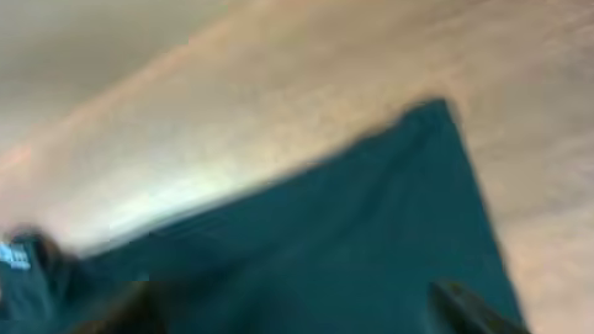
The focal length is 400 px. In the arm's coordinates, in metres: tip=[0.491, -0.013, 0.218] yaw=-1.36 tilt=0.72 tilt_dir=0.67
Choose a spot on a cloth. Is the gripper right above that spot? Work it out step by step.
Cloth: at (302, 266)
Spot straight below the gripper: (413, 251)
Error right in the image ≈ -0.090 m
Error up in the image ≈ -0.014 m
Image right, in the arm's axes = (cos(yaw), sin(yaw)) = (cos(-1.36), sin(-1.36)) = (0.209, -0.978)
Image up, in the arm's axes = (-sin(yaw), cos(yaw)) = (0.978, 0.209)
Move = error right · image right + error up · image up = -0.090 · (0.209, -0.978) + (-0.014) · (0.978, 0.209) = (-0.033, 0.085) m
New position = tip + move = (0.491, -0.013) + (-0.033, 0.085) = (0.458, 0.072) m
Distance to move = √((-0.033)² + 0.085²) = 0.091 m
Lined up (within 0.02 m)? 0.091 ≥ 0.02, so no
